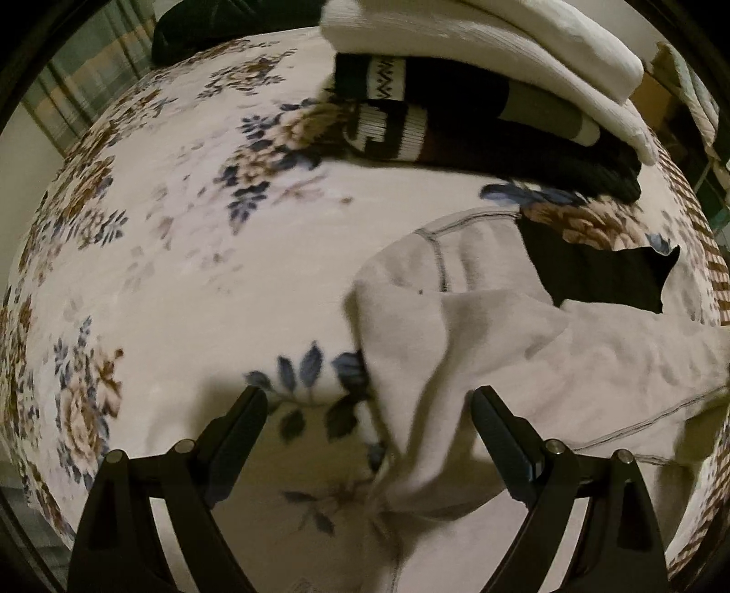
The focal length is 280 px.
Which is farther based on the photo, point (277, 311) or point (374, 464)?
point (277, 311)

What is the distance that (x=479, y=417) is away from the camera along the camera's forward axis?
10.1 cm

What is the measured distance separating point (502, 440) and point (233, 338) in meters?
0.164

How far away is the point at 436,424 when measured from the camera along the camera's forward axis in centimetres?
11.6

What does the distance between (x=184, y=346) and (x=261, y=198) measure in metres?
0.133

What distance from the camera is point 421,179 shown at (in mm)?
204

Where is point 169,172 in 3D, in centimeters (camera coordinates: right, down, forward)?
(-23.9, -16.6, 24.3)

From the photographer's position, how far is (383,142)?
0.190m

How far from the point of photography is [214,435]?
0.075m

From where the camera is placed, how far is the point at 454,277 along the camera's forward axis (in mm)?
164

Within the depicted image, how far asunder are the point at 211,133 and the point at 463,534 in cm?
45.3

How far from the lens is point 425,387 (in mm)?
131

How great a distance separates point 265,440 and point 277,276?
10.8 centimetres

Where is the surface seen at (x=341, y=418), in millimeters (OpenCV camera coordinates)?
(-14, 62, 152)

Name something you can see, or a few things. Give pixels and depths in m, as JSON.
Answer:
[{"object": "light grey garment", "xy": [479, 329], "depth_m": 0.124}, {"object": "floral blanket", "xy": [182, 227], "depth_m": 0.207}]

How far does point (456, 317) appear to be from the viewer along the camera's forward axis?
0.136 meters

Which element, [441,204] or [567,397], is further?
[441,204]

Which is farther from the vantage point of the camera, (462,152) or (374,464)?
(462,152)
